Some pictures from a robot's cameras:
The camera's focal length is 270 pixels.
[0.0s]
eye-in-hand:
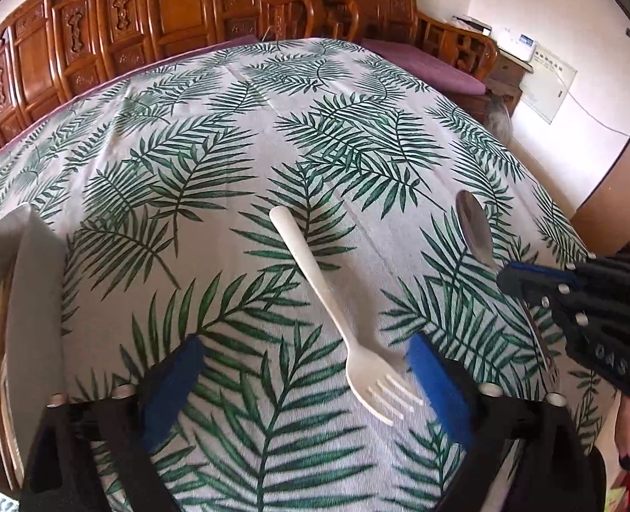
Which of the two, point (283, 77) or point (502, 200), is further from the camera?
point (283, 77)
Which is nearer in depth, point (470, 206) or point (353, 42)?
point (470, 206)
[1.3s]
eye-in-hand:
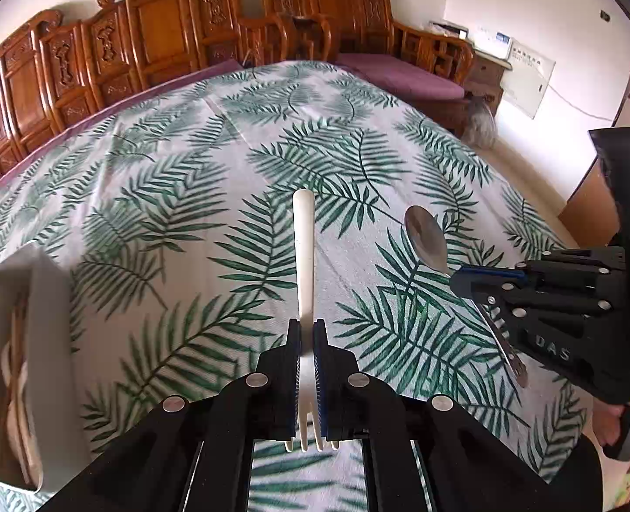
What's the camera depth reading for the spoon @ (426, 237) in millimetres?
182 millimetres
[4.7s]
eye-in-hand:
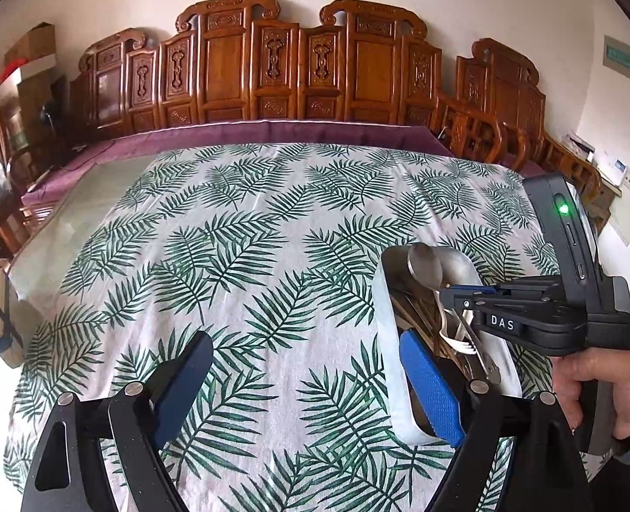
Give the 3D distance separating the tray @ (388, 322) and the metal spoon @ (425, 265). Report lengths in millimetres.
79 millimetres
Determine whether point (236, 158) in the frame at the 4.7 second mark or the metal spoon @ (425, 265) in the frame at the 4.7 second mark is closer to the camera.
the metal spoon @ (425, 265) in the frame at the 4.7 second mark
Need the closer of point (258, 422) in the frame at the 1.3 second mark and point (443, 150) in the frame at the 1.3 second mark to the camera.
point (258, 422) in the frame at the 1.3 second mark
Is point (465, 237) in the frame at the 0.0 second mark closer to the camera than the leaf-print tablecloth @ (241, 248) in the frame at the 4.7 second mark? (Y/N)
Y
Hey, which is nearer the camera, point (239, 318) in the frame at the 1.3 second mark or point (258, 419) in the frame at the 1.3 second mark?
point (258, 419) in the frame at the 1.3 second mark
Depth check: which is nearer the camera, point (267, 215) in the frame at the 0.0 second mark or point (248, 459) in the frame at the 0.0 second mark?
point (248, 459) in the frame at the 0.0 second mark
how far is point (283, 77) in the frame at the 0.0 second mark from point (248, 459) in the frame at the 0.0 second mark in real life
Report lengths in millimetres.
425 millimetres
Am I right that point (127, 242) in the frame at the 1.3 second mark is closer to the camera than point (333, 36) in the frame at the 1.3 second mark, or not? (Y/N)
Y
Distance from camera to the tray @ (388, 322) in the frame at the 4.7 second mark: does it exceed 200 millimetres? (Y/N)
Y
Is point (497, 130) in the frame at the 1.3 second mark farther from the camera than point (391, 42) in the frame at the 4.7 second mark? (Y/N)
Y
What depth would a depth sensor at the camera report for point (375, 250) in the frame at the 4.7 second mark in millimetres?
370 millimetres
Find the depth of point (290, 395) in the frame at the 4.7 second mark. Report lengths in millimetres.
227 millimetres
